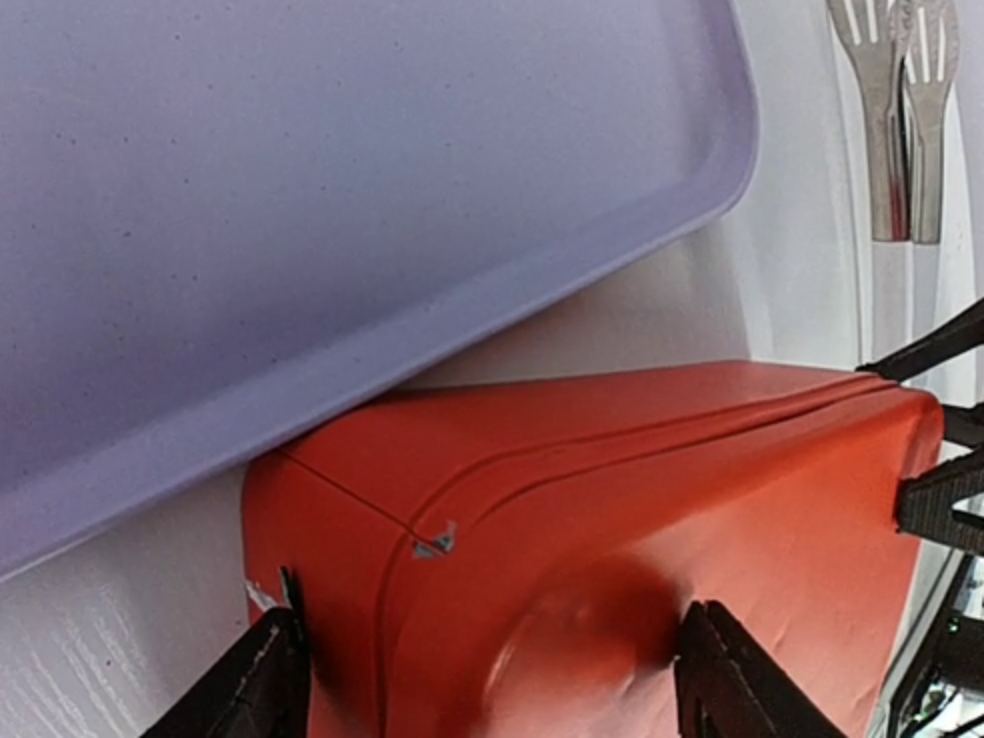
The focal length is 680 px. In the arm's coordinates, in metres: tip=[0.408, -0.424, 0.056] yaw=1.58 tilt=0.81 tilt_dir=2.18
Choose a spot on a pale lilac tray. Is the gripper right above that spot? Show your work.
Pale lilac tray: pixel (257, 115)
Going straight down, the gripper lands at: (491, 647)
Error right in the image ≈ -0.015 m
Error up in the image ≈ 0.085 m
Image right, in the arm's axes = (cos(yaw), sin(yaw)) = (cos(1.58), sin(1.58)) = (-0.009, 1.000)
Image up, in the arm's axes = (-sin(yaw), cos(yaw)) = (-1.000, -0.009)
Move = error right · image right + error up · image up = -0.015 · (-0.009, 1.000) + 0.085 · (-1.000, -0.009) = (-0.085, -0.016) m
New position = tip + move = (0.408, -0.424) + (-0.085, -0.016) = (0.323, -0.440) m
Distance to move = √((-0.085)² + (-0.016)²) = 0.086 m
Lined up (within 0.02 m)? 0.086 ≥ 0.02, so no
